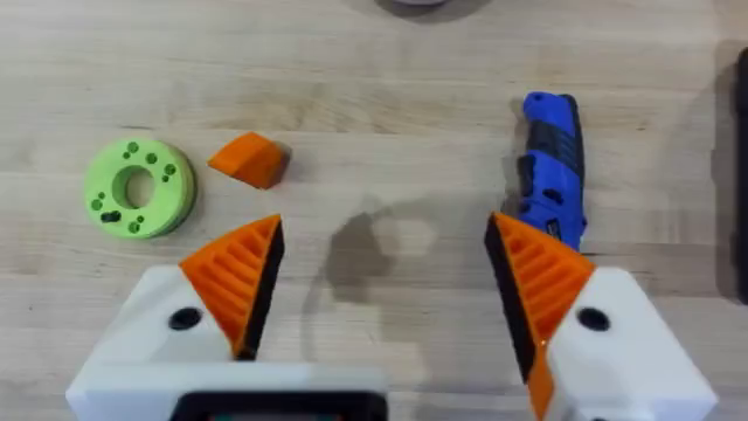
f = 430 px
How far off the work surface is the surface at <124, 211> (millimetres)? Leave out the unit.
21
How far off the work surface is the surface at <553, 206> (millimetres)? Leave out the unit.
40
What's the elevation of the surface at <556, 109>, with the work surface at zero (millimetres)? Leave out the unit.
36
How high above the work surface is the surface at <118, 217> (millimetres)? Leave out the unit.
21
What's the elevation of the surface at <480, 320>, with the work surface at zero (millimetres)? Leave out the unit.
0
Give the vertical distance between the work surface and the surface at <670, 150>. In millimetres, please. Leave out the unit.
0
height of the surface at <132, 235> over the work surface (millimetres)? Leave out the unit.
21
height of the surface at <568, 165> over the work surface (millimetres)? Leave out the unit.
38
